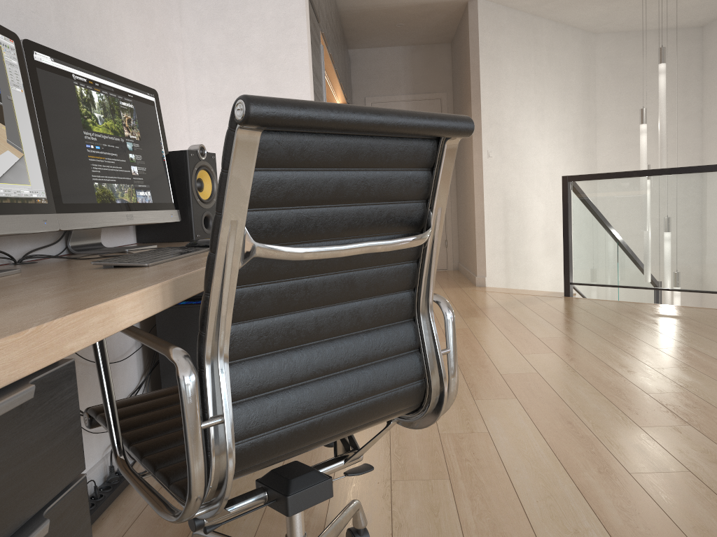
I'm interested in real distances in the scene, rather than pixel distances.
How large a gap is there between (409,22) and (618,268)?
3.34m

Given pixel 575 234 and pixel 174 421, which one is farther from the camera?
pixel 575 234

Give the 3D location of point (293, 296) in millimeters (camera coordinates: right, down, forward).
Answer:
(-102, 43, 972)

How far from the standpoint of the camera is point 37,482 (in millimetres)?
577

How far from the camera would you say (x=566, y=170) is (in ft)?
22.8

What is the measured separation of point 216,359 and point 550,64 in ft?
21.6

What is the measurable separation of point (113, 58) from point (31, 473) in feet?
6.38

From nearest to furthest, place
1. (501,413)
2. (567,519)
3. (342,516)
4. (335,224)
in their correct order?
1. (335,224)
2. (342,516)
3. (567,519)
4. (501,413)

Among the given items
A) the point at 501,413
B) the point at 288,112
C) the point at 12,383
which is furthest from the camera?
the point at 501,413

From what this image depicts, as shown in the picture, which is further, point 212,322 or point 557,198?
point 557,198

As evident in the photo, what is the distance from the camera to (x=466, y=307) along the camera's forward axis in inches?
194

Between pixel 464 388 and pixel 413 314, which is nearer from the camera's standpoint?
pixel 413 314

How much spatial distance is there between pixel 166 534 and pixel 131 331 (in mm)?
951

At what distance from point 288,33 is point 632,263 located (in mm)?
3228

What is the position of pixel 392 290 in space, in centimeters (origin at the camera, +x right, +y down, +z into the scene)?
(6, 4, 113)

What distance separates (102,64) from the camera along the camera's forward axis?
2.10 metres

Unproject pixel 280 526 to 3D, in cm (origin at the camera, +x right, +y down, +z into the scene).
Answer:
(-21, 69, 167)

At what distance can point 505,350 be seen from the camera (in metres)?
3.46

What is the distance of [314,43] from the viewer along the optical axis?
3.30 meters

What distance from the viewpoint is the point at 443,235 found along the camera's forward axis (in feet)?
24.8

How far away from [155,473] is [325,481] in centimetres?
32

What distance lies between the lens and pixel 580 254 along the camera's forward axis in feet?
16.7

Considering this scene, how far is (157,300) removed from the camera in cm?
90
